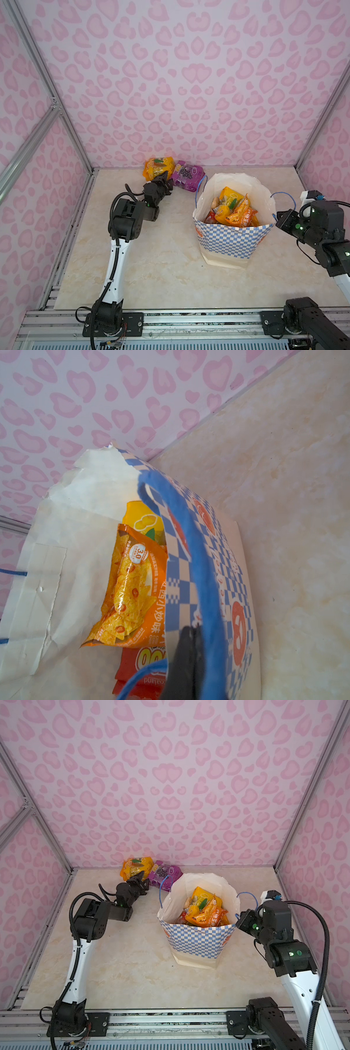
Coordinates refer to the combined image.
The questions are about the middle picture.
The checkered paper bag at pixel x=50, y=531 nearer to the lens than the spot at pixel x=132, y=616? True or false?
False

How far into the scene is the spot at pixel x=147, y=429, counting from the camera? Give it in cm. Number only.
57.5

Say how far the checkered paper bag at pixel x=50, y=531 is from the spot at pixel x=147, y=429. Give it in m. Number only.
0.405

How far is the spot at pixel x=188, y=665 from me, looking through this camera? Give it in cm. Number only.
6.9

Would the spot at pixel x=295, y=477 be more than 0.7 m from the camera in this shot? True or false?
False

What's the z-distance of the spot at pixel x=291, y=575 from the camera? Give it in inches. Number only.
11.5

